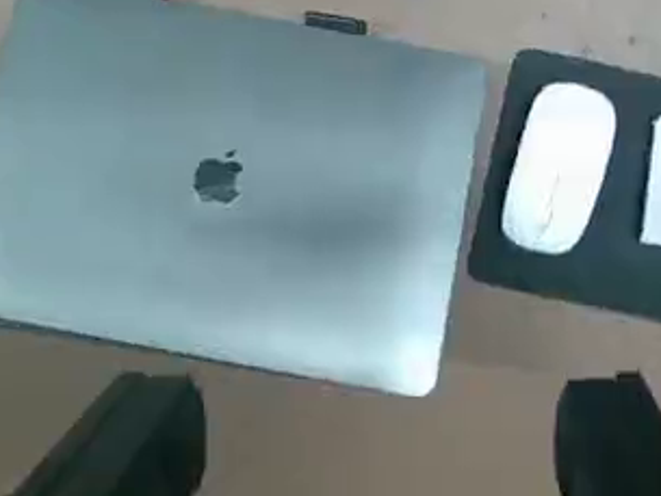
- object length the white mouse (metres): 0.11
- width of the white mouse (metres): 0.06
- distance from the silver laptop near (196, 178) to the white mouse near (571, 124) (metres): 0.24
